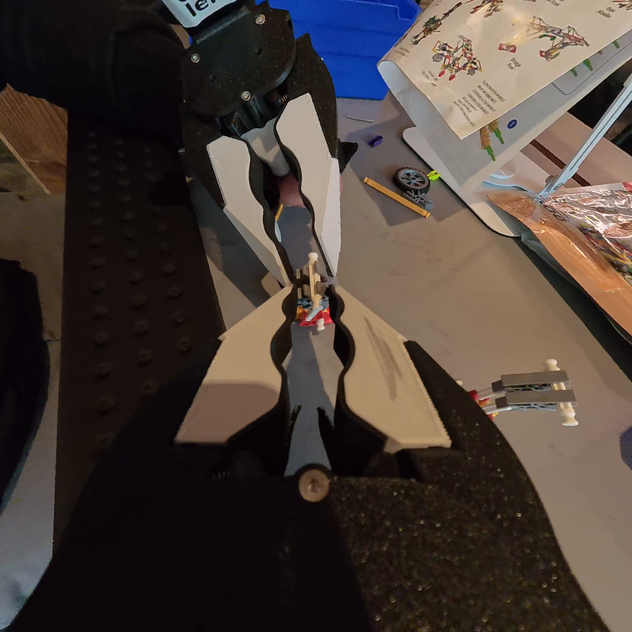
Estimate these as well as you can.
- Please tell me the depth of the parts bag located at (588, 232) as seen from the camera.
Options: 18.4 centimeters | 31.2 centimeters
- 31.2 centimeters
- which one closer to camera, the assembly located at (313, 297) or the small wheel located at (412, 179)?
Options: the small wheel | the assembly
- the assembly
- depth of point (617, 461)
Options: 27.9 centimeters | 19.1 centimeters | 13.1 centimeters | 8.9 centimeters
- 19.1 centimeters
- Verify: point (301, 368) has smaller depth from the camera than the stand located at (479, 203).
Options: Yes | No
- Yes
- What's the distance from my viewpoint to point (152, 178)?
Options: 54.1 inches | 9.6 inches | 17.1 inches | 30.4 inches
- 9.6 inches
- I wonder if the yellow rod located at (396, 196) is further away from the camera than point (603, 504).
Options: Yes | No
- Yes
